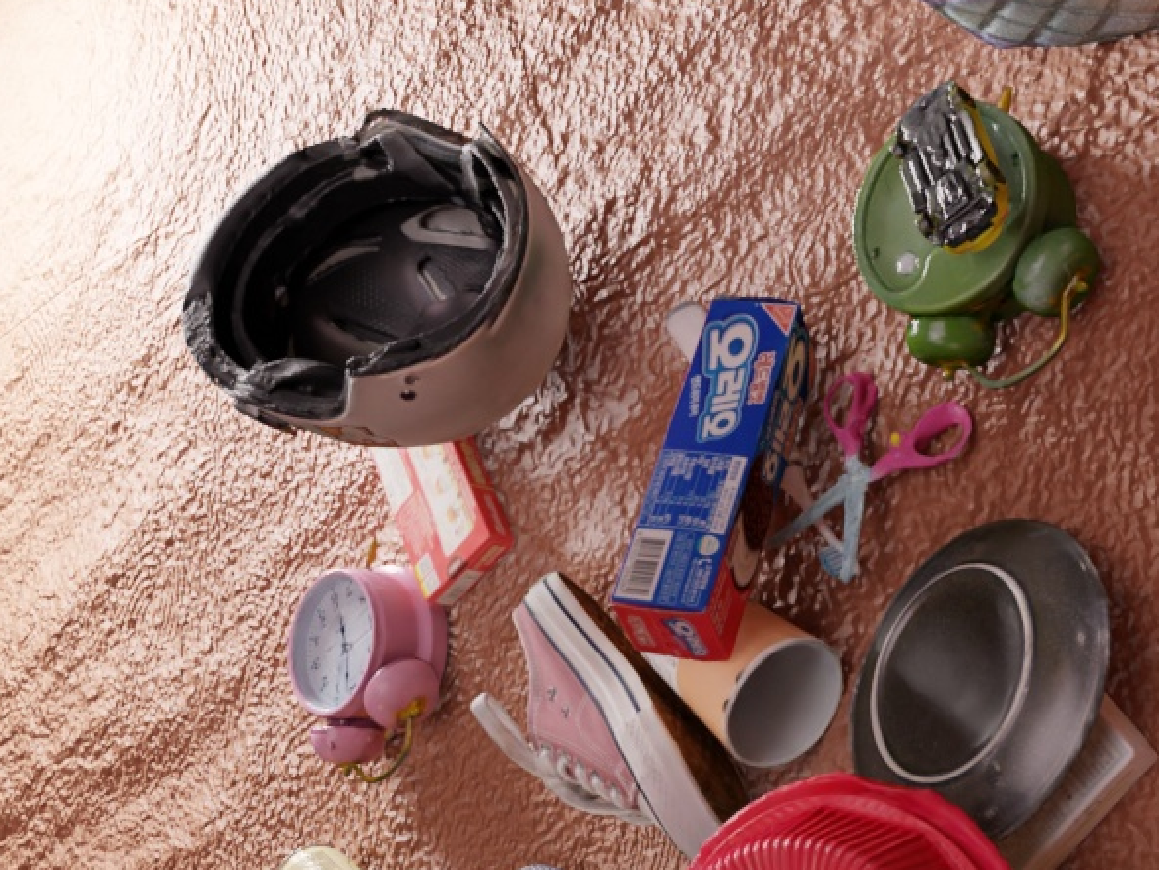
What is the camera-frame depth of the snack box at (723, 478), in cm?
98.4
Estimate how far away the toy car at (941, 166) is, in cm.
91.2
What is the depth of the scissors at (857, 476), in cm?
98.7
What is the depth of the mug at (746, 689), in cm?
100.7
